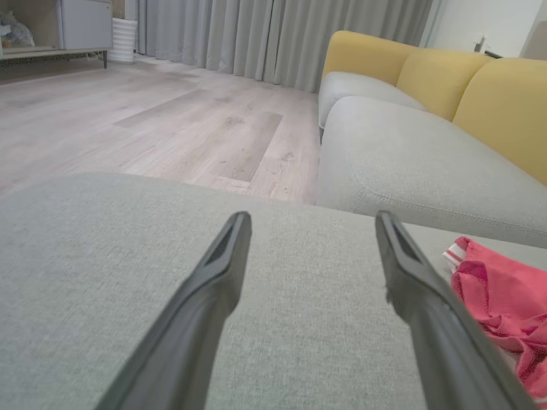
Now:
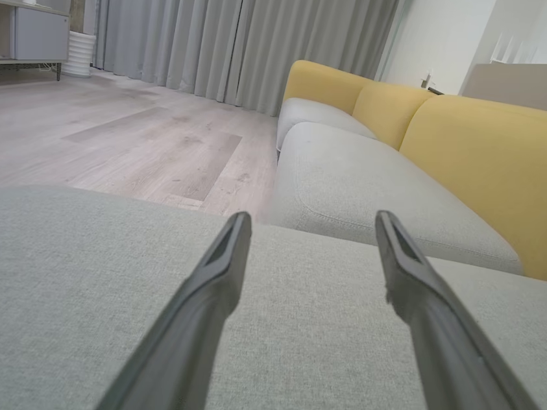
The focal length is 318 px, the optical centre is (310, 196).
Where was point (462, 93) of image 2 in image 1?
[525, 55]
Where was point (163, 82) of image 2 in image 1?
[203, 64]
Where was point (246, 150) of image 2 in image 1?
[288, 128]
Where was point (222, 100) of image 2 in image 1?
[261, 79]
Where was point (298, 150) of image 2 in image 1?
[347, 127]
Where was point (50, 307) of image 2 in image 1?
[116, 313]
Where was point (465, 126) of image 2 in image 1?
[533, 93]
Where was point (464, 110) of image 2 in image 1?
[528, 74]
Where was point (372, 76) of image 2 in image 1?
[416, 43]
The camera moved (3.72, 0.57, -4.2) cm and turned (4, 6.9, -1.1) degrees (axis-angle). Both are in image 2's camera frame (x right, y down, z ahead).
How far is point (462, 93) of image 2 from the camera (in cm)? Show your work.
Same point in image 1: (525, 55)
Lens distortion: too large to triangulate
Depth by eye ≈ 180.5 cm
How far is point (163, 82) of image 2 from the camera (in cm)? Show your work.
Same point in image 1: (203, 64)
Lens distortion: small
With the camera's turn undone = (203, 64) rotated by (-4, -6.9, 1.1) degrees = (164, 81)
Shift in x = 164 − 163 = 1 px, too small to triangulate
Depth by eye ≈ 340.0 cm
